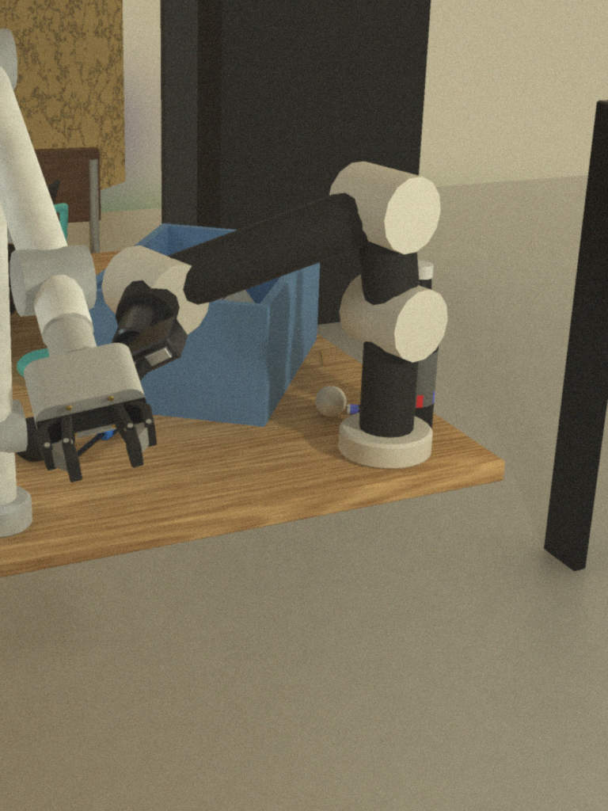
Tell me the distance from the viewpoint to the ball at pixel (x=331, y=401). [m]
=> 1.78
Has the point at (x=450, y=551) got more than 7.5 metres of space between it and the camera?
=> No.
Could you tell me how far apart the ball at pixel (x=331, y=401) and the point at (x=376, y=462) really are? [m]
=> 0.17
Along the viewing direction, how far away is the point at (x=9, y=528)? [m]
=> 1.44
